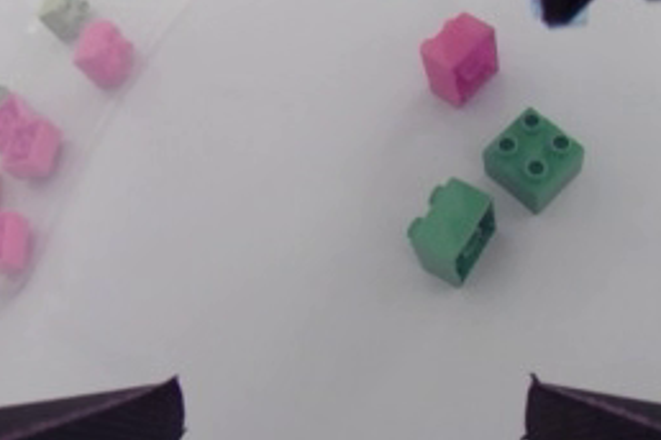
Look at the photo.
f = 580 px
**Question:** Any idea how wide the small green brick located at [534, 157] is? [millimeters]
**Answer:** approximately 34 millimeters

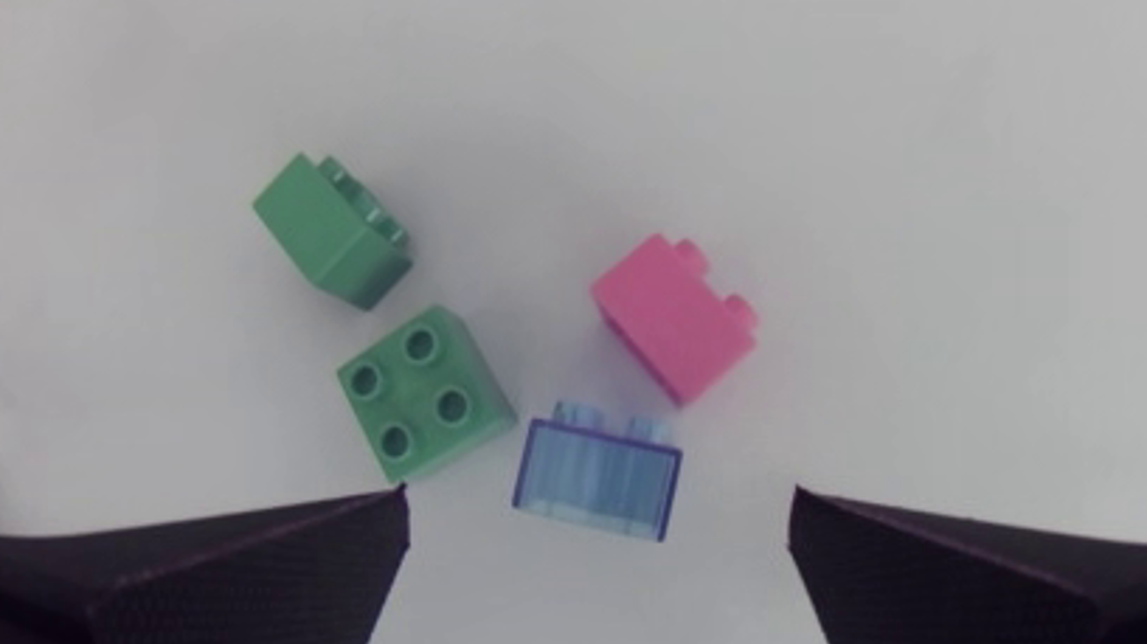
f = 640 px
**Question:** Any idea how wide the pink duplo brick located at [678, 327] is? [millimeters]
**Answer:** approximately 20 millimeters

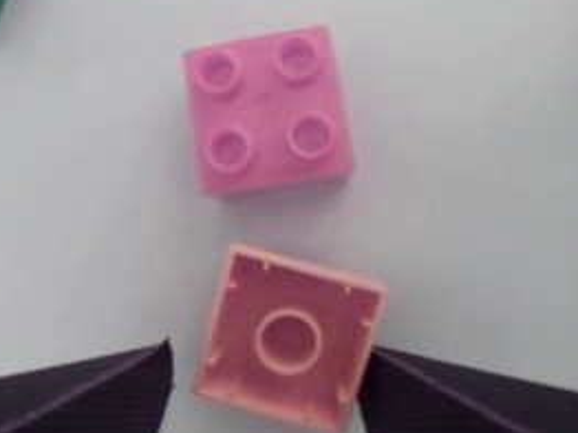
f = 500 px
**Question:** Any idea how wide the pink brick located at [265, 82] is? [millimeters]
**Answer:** approximately 30 millimeters

